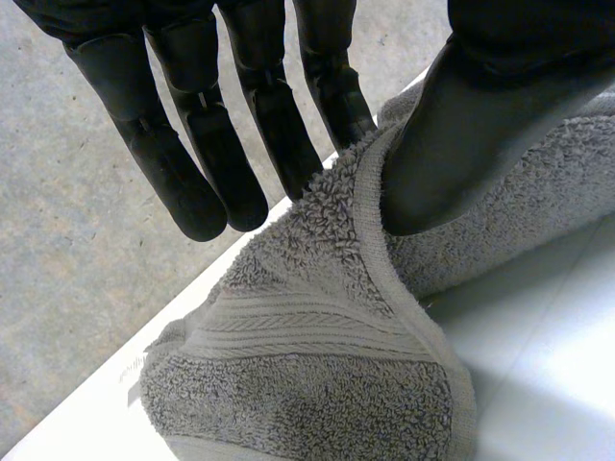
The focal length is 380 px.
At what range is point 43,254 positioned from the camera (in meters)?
0.525

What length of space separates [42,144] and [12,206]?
0.308 ft

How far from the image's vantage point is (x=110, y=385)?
1.542 feet

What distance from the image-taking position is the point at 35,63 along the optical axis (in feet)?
1.701

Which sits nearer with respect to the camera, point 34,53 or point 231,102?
point 34,53

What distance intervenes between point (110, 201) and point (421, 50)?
70.8cm

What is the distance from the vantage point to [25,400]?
518 millimetres

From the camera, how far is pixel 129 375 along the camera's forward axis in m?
0.447

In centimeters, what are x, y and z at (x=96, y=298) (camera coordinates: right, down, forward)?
(-31.4, 9.6, 55.5)

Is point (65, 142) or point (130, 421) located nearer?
point (130, 421)

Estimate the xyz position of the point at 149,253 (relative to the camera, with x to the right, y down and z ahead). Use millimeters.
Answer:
(-248, 30, 588)

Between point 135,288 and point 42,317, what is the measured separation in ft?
0.405

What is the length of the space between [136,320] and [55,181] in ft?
0.769

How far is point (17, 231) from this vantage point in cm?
51.1

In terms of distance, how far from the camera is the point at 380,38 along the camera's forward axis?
0.781 m

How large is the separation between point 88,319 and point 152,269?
0.112 meters

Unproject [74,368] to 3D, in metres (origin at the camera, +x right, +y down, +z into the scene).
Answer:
(-0.340, 0.196, 0.543)

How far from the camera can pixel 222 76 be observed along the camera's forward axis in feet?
2.087

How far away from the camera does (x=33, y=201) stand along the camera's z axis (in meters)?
0.519

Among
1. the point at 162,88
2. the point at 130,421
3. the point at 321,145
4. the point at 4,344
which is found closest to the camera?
the point at 130,421

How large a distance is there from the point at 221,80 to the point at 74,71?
21.5 cm

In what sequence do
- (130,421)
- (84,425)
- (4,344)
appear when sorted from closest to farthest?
1. (130,421)
2. (84,425)
3. (4,344)

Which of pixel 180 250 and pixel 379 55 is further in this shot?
pixel 379 55
